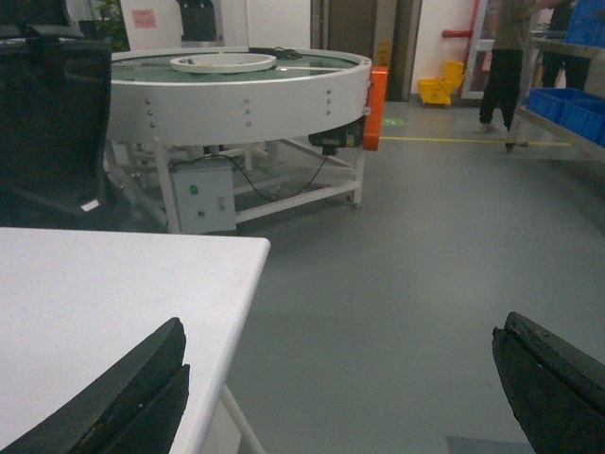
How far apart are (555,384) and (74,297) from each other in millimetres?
566

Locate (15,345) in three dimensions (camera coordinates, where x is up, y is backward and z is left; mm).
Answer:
(-125, -435, 339)

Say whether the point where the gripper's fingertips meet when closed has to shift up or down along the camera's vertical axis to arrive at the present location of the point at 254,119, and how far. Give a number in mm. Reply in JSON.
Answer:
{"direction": "up", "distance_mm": 494}

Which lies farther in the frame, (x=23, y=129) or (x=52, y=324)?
(x=23, y=129)

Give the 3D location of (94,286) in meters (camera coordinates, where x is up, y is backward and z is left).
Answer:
(-0.069, -0.528, 0.302)

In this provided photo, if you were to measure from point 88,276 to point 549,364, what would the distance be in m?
0.59

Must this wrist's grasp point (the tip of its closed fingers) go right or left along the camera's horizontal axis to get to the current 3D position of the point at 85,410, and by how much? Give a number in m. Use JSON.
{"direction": "left", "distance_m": 0.049}

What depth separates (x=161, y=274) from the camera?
547mm

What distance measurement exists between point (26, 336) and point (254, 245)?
311 mm

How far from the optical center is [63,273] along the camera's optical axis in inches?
21.79

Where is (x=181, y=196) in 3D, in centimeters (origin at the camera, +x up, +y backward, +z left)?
(17.7, -168.4, 57.8)

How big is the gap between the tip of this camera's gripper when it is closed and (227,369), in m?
0.35

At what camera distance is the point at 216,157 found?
1780mm

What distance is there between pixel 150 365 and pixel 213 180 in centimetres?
168.3

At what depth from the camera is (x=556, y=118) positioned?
107.79 inches

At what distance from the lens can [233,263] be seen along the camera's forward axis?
22.37 inches

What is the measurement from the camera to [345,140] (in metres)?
2.08

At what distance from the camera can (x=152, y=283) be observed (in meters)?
0.53

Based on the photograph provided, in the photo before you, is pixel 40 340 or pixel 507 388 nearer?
pixel 507 388

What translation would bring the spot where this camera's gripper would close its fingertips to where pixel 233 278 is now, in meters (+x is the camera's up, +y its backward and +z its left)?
(-0.036, -0.437, 0.120)

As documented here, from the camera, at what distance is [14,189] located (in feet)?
3.34

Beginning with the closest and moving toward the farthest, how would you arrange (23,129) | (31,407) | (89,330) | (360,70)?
(31,407) < (89,330) < (23,129) < (360,70)

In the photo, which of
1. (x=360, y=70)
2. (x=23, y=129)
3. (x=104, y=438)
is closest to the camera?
(x=104, y=438)

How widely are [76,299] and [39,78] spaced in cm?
77.8

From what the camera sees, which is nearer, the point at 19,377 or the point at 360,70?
the point at 19,377

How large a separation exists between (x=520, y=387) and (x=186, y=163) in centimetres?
176.6

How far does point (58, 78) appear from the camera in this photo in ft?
3.29
